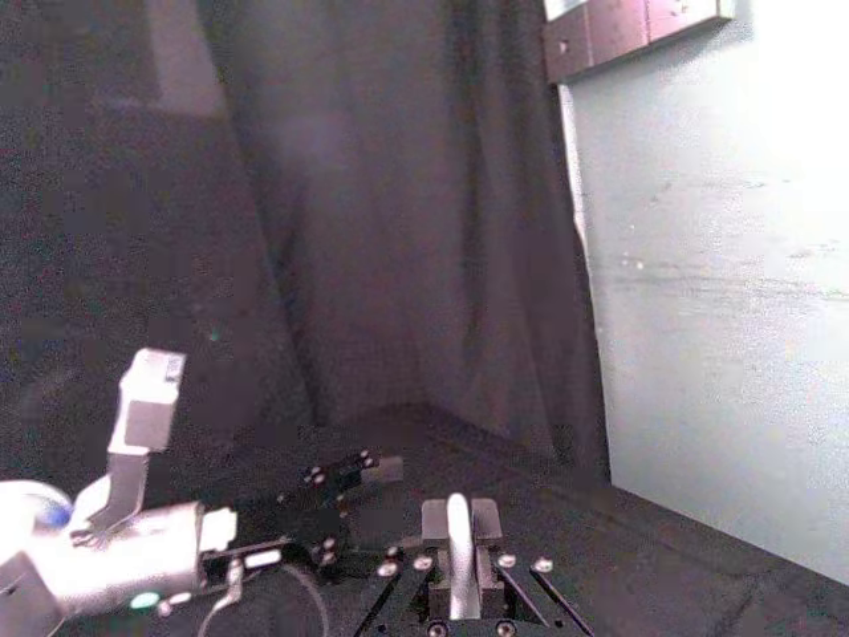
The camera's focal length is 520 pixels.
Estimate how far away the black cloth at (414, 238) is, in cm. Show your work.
Real size ≈ 48.3 cm
Edge pixels: (272, 262), (572, 213)
Apparent size = √((572 - 272)² + (262 - 213)²) = 304 px
Distance from the camera = focal length × real size / apparent size = 520 × 48.3 / 304 = 82.6 cm
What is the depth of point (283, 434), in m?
0.831
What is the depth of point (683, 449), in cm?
82.1
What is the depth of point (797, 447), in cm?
67.7
